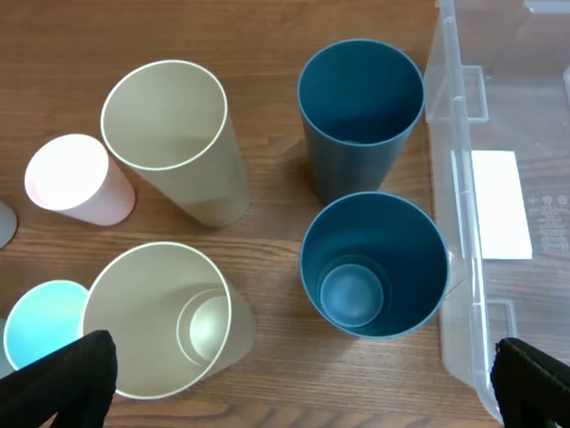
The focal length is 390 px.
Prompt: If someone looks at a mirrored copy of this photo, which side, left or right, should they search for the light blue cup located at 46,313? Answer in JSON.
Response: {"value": "right"}

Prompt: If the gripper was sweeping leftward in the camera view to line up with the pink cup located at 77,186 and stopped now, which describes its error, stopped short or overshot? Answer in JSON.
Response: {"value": "stopped short"}

